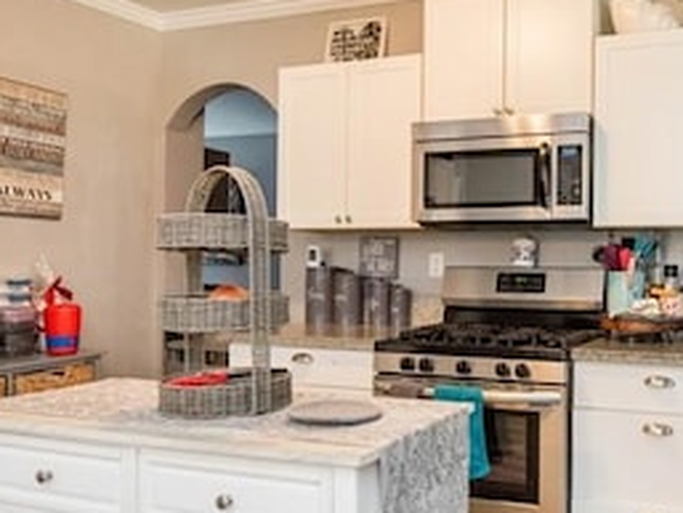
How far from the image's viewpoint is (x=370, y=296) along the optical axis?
3568 millimetres

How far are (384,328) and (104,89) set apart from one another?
1982mm

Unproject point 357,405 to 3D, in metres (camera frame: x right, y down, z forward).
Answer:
(0.05, 0.32, 1.60)

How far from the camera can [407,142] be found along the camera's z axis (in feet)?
10.6

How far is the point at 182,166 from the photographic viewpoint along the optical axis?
14.9 feet

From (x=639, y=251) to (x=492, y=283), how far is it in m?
0.67

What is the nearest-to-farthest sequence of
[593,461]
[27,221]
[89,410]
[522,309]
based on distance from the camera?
[89,410], [593,461], [522,309], [27,221]

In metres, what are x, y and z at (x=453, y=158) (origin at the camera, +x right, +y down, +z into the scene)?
(0.49, -0.42, 3.01)

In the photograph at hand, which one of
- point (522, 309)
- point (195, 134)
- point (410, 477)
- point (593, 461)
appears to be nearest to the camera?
point (410, 477)

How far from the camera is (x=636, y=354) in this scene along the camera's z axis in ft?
7.54

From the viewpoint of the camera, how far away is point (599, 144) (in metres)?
2.71

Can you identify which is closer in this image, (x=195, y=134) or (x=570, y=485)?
(x=570, y=485)

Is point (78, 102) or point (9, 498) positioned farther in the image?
point (78, 102)

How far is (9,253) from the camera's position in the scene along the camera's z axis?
12.6 ft

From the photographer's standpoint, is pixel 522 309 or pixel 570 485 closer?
pixel 570 485

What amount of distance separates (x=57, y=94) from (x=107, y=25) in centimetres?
51

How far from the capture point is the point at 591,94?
8.96 feet

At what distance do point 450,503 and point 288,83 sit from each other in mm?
2467

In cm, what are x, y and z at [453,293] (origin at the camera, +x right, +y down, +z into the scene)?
(53, 17, 325)

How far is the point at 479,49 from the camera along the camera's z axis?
9.81ft

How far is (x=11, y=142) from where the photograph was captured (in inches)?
150

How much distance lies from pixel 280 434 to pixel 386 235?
227cm

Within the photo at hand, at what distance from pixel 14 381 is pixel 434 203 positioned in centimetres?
187
